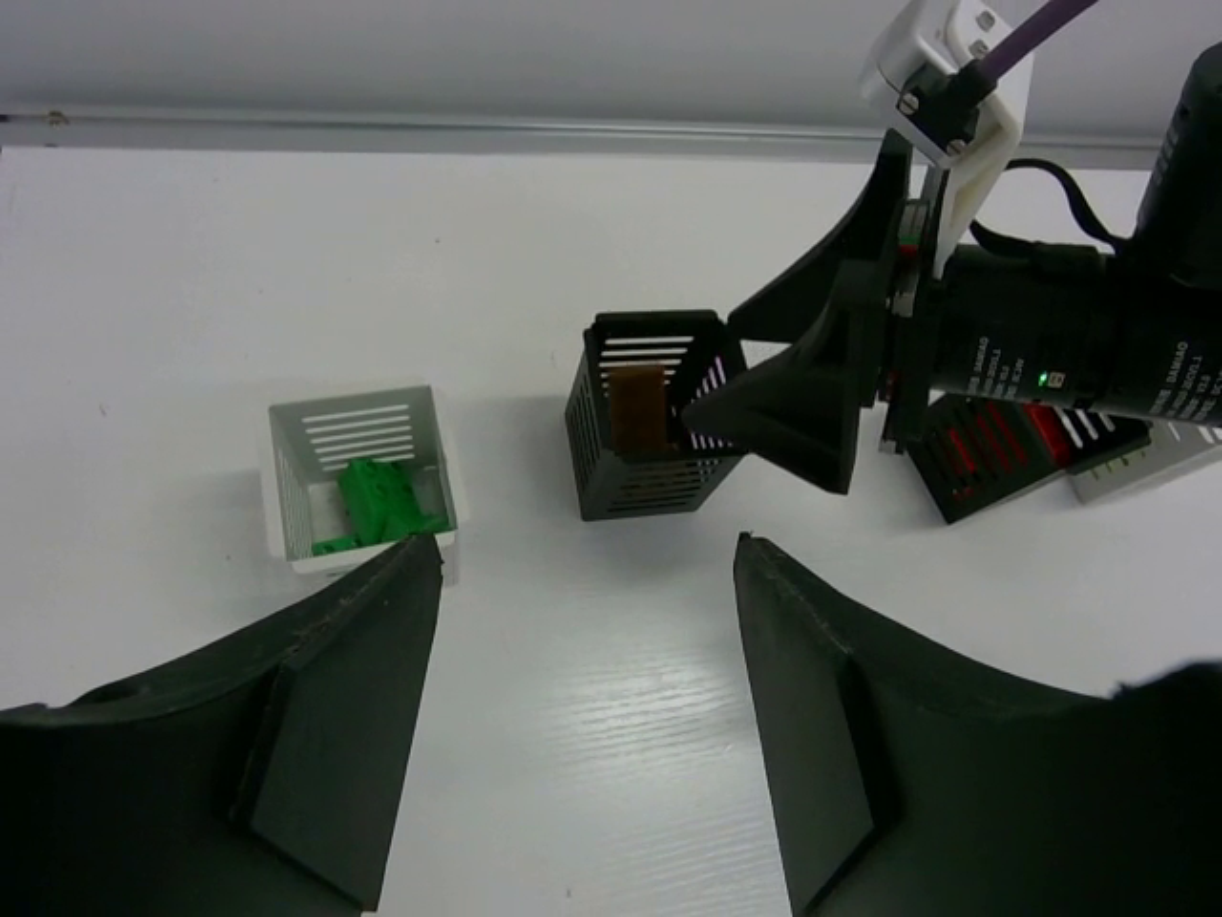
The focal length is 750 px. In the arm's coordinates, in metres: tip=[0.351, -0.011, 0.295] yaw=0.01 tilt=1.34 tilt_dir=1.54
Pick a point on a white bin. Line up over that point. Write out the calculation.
White bin: pixel (365, 436)
Spot straight below the gripper: (509, 730)
Offset right in the image ~ -0.086 m
Offset up in the image ~ 0.137 m
Image right, in the arm's axes = (cos(yaw), sin(yaw)) = (cos(0.01), sin(0.01)) = (1.000, 0.010)
Image up, in the arm's axes = (-sin(yaw), cos(yaw)) = (-0.010, 1.000)
Move = offset right * image right + offset up * image up = -0.086 * (1.000, 0.010) + 0.137 * (-0.010, 1.000) = (-0.087, 0.136) m
Goal = tip + move = (0.351, -0.011) + (-0.087, 0.136) = (0.264, 0.125) m
Distance to move = sqrt((-0.087)**2 + 0.136**2) = 0.161 m
Already lined up (within 0.02 m)? 0.161 >= 0.02, so no
